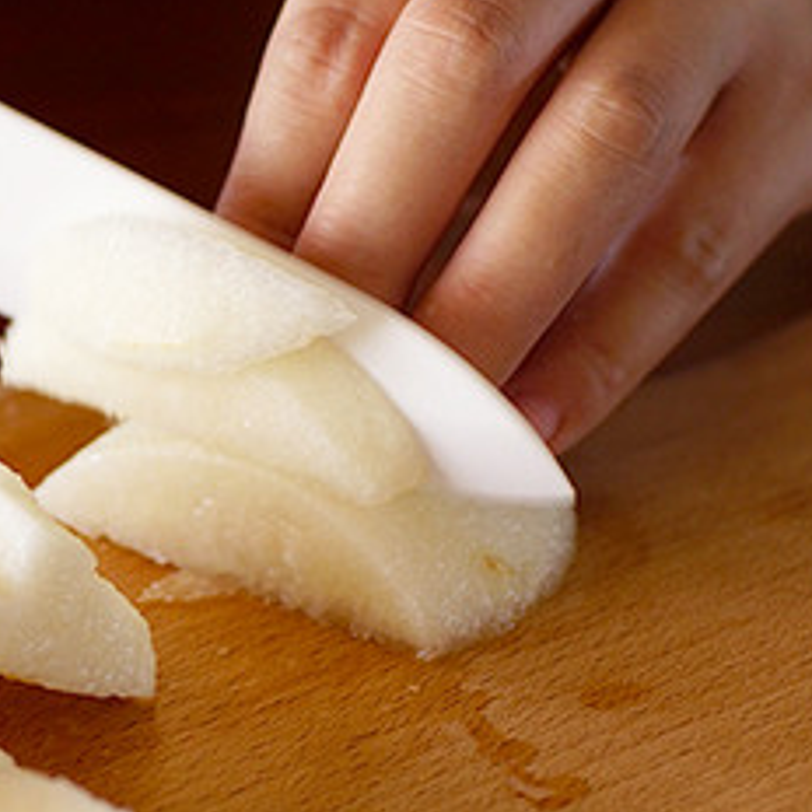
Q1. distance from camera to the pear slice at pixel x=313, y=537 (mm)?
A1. 544

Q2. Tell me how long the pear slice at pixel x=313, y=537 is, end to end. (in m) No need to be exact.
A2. 0.07

